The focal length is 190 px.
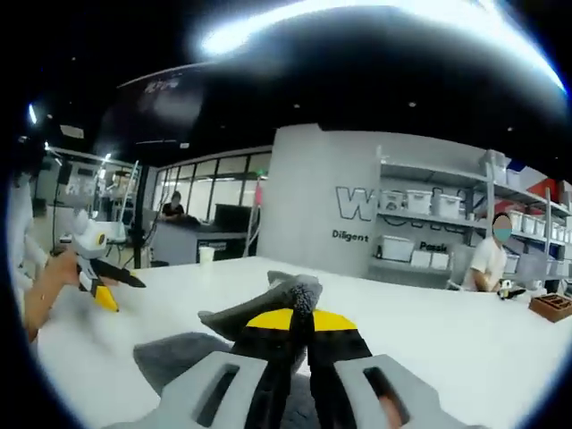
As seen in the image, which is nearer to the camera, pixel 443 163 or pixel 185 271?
pixel 185 271

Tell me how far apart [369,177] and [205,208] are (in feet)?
12.915

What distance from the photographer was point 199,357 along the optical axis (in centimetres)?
22.0

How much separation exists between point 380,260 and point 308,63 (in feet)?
7.757

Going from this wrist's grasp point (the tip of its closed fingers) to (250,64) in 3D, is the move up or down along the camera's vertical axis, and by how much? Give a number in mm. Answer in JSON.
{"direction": "up", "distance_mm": 1867}

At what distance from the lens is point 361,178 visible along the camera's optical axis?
8.622 ft

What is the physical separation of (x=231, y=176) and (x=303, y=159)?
2068mm

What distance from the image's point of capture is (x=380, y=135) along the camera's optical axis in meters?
2.532

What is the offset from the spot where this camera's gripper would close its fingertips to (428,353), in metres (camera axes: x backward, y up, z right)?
(-0.142, -0.242, 0.290)

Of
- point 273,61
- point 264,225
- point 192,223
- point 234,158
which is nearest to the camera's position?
point 273,61

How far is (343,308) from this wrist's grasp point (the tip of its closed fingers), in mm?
499

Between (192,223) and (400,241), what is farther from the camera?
(192,223)

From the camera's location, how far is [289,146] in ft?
9.862

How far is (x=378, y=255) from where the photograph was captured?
7.062ft

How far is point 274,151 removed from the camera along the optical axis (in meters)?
3.079

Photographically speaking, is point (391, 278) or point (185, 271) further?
point (391, 278)

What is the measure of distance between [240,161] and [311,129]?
198.1cm

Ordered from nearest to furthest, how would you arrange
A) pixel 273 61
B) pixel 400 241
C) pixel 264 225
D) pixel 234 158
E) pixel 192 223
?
pixel 273 61 < pixel 400 241 < pixel 192 223 < pixel 264 225 < pixel 234 158

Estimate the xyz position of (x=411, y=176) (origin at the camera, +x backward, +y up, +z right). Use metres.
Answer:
(-2.152, 0.619, 1.557)

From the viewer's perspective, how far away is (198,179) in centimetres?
470.2

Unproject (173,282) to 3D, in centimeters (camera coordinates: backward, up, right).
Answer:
(-51.2, -20.1, -40.5)

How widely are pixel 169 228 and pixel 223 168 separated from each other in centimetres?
248.3

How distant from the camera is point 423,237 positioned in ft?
7.243

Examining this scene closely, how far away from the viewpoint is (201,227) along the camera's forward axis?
2533 millimetres

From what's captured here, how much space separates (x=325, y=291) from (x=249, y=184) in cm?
362.6

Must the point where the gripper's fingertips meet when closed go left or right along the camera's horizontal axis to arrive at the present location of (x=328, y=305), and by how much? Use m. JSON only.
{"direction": "right", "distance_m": 0.096}

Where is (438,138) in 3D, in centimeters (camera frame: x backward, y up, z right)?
(-213.2, 133.3, 224.9)
